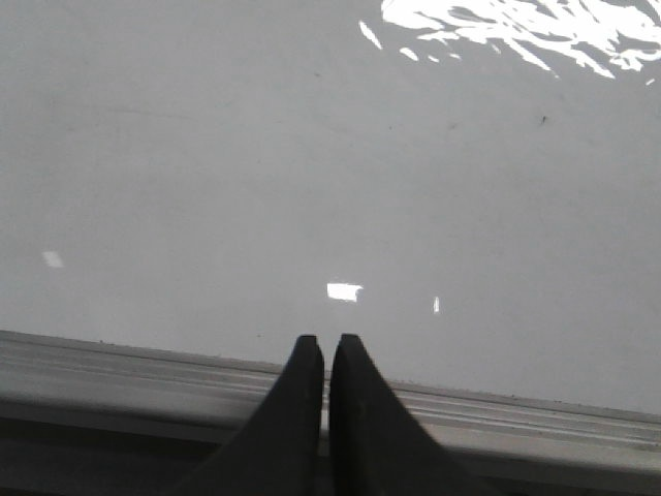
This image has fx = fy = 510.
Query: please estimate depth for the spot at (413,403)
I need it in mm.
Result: around 172 millimetres
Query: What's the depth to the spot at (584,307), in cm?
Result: around 18.2 centimetres
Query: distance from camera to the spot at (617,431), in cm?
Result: around 17.4 centimetres
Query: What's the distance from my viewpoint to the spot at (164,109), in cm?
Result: around 18.0 centimetres
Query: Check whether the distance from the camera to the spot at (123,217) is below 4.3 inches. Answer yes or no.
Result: no
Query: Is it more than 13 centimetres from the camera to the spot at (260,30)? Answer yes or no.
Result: yes
